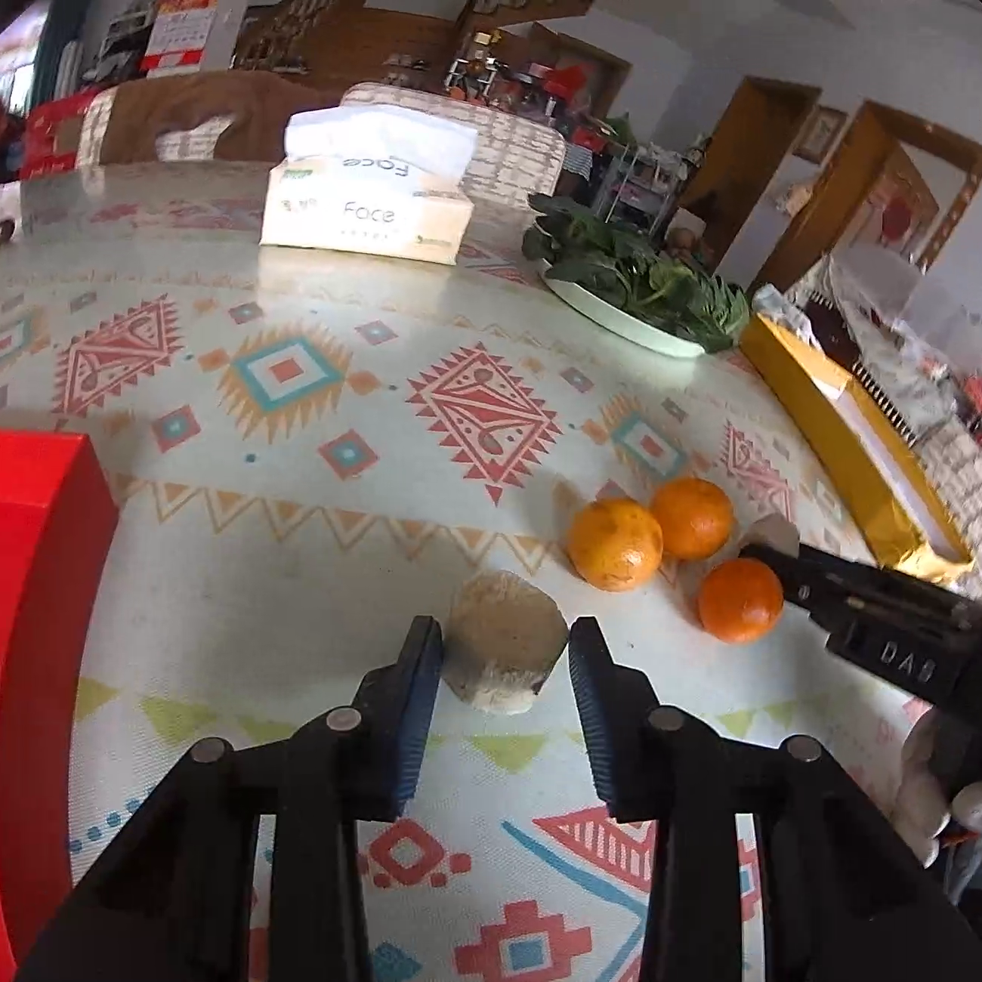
Which is at a greater distance from the camera, the beige crumbly block located at column 504, row 650 or the tissue box located at column 369, row 201?
tissue box
0.7 inches of clearance, enough for the beige crumbly block located at column 504, row 650? Return a boolean.
False
